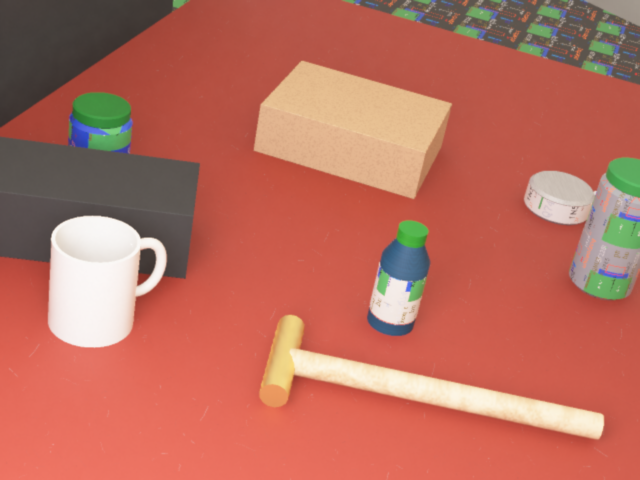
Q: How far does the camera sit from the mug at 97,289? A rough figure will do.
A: 1016 millimetres
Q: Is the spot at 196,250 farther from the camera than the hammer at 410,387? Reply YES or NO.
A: YES
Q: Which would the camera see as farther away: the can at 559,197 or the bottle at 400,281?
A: the can
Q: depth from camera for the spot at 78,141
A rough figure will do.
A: 1257 millimetres
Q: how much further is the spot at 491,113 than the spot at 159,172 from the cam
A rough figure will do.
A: 468 millimetres
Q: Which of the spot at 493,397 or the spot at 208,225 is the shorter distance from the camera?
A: the spot at 493,397
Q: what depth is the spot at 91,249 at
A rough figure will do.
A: 1083 millimetres
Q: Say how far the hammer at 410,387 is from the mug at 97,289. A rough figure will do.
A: 305 millimetres
